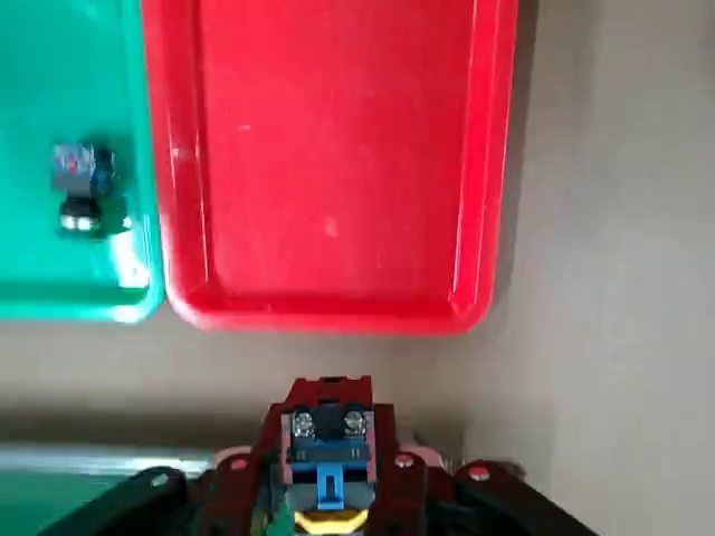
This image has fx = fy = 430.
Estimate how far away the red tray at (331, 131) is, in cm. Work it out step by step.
True size ≈ 26.1 cm
Edges: (156, 166), (503, 166)
Size in pixels = 503 - 156 = 347 px
Depth = focal length × true size / size in pixels = 430 × 26.1 / 347 = 32.3 cm
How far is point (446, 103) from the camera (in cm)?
33.5
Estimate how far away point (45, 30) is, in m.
0.338
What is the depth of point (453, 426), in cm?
40.1
